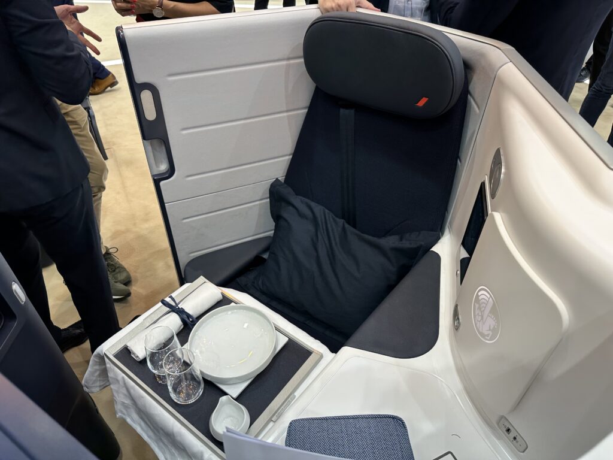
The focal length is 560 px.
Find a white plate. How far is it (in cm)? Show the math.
Location: (233, 343)
Endpoints: (196, 357), (274, 329)
Apparent span = sqrt((274 - 196)**2 + (357 - 329)**2) = 83 px
True span ~ 19.1 cm
Depth = focal length * true span / apparent span = 560 * 19.1 / 83 = 128.9 cm
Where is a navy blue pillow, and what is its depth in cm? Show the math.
Location: (328, 263)
Endpoints: (239, 278), (407, 273)
Apparent span = sqrt((407 - 239)**2 + (278 - 273)**2) = 168 px
True span ~ 48.1 cm
Depth = focal length * true span / apparent span = 560 * 48.1 / 168 = 160.3 cm
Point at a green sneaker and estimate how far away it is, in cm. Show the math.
Location: (116, 266)
Endpoints: (105, 246), (126, 284)
Apparent span = sqrt((126 - 105)**2 + (284 - 246)**2) = 43 px
True span ~ 18.4 cm
Depth = focal length * true span / apparent span = 560 * 18.4 / 43 = 239.6 cm
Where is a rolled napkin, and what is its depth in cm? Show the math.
Location: (174, 321)
Endpoints: (130, 351), (217, 288)
Apparent span = sqrt((217 - 130)**2 + (351 - 288)**2) = 107 px
True span ~ 25.6 cm
Depth = focal length * true span / apparent span = 560 * 25.6 / 107 = 134.0 cm
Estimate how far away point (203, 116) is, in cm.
156.2
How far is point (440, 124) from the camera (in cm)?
146.8
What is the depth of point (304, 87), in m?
1.634
